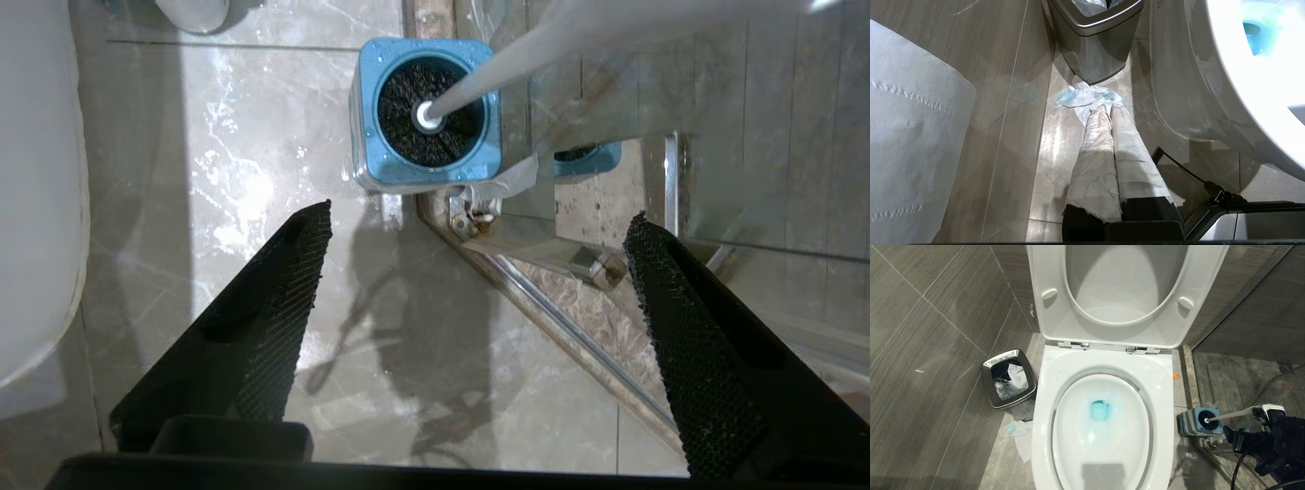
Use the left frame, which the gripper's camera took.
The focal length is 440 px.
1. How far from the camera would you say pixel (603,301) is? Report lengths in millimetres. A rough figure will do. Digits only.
534
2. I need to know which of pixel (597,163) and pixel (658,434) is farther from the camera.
pixel (658,434)
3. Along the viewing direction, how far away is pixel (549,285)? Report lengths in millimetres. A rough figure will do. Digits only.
511
